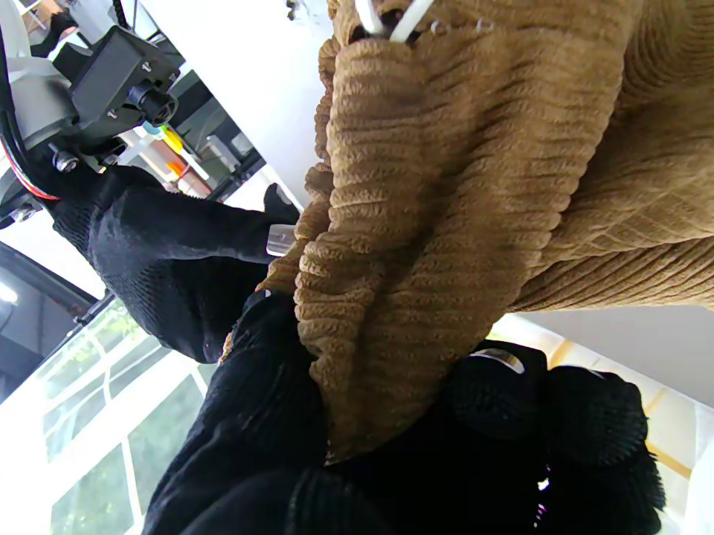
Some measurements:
hey which is further back, the spot at <519, 138> or the spot at <168, 76>
The spot at <168, 76>.

hey which is further back, the spot at <471, 302> or the spot at <8, 54>
The spot at <8, 54>.

hey which is further back, the spot at <469, 48> or the spot at <272, 21>
The spot at <272, 21>.

Depth of the ribbed fabric at <433, 224> from the viewer? Roughly is fine.
9 centimeters.

Could you estimate how far the spot at <384, 265> is from the camera? Roughly is fine.
9 centimeters.

